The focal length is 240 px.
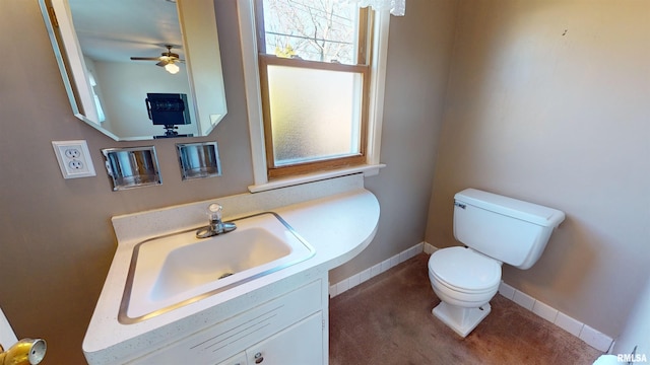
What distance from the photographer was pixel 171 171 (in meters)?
0.99

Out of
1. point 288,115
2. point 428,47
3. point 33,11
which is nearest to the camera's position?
point 33,11

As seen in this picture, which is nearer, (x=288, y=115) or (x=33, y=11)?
(x=33, y=11)

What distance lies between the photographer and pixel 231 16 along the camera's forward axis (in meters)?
0.97

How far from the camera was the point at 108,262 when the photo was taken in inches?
38.0

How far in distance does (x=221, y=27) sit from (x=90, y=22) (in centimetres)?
41

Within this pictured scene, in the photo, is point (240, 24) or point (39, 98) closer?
point (39, 98)

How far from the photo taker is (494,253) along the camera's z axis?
59.4 inches

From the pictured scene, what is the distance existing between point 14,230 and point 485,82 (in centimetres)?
241

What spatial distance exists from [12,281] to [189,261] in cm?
55

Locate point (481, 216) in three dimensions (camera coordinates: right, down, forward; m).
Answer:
(1.01, 0.22, 1.54)

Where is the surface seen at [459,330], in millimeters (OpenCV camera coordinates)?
(822, 902, 1472)

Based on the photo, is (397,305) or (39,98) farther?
(397,305)

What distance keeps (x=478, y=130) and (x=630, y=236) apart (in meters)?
0.92

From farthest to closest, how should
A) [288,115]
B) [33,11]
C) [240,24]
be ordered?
[288,115]
[240,24]
[33,11]

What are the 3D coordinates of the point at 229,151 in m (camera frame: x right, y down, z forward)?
(-0.44, -0.14, 1.09)

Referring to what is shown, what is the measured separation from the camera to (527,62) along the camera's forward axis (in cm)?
142

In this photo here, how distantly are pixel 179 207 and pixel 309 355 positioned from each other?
80 centimetres

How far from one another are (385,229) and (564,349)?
1178 millimetres

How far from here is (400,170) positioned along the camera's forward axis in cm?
179

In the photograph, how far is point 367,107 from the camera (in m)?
1.52

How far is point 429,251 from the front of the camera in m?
2.21

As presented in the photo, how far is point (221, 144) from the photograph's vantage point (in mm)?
1068
